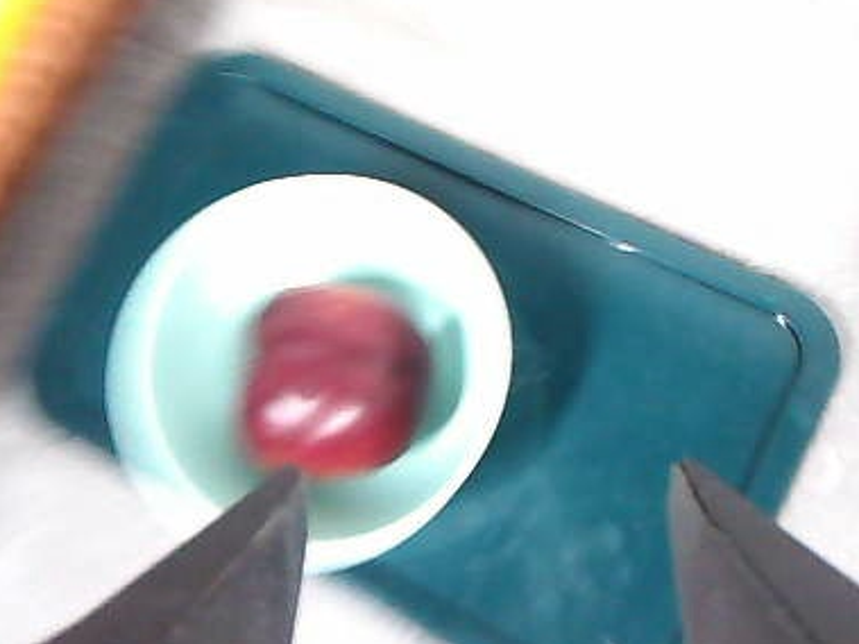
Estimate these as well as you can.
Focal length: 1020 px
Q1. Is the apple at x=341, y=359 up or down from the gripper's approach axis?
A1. For pointing at the apple at x=341, y=359, the required vertical shift in gripper coordinates is down.

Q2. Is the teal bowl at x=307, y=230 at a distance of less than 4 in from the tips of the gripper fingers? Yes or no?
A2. no

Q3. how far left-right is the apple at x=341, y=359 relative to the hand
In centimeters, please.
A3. 4.4 cm left, approximately.

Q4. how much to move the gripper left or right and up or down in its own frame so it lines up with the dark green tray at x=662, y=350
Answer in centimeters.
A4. Go 6.2 cm right and 8.8 cm down.

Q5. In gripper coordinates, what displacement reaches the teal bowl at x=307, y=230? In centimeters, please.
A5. Shift 5.9 cm left, 4.4 cm down and 21.9 cm forward.

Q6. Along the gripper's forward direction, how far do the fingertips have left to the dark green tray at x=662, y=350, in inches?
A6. Around 8.5 in forward.

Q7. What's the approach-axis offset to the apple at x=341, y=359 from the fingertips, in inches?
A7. Approximately 7.0 in.

